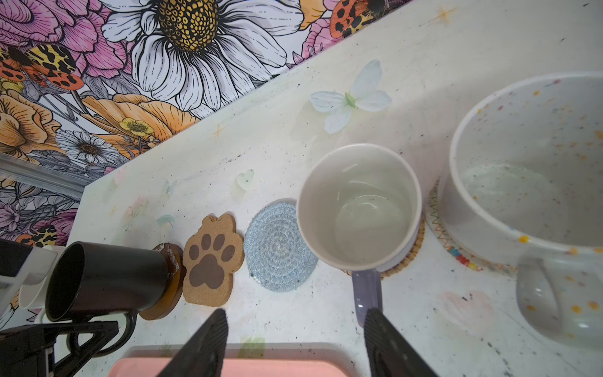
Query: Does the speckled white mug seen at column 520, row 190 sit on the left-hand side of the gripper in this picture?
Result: No.
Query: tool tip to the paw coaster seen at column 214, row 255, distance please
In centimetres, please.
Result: 24 centimetres.
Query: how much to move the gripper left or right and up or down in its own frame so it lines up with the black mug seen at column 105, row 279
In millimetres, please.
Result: 224 millimetres to the left, 102 millimetres down.
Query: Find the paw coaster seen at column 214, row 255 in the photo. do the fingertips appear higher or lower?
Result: Lower.
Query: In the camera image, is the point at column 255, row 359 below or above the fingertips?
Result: Below.
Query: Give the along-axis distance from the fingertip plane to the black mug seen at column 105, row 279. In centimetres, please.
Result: 12 centimetres.
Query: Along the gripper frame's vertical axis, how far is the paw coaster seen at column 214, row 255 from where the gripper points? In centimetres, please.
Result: 12 centimetres down.
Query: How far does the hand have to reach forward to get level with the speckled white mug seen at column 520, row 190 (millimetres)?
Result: 94 millimetres.
